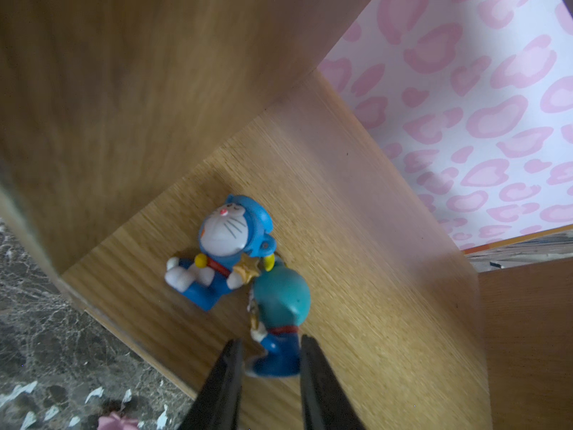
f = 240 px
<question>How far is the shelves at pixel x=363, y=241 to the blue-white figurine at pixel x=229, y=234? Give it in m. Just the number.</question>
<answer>0.129</answer>
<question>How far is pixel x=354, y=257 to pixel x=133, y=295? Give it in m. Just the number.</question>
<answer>0.141</answer>
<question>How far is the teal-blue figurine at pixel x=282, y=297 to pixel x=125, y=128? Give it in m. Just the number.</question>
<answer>0.077</answer>
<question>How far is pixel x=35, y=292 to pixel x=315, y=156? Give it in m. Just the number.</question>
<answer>0.257</answer>
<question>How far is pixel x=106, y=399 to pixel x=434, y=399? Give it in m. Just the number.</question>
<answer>0.260</answer>
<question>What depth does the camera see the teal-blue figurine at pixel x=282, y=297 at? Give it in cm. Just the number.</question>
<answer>9.9</answer>
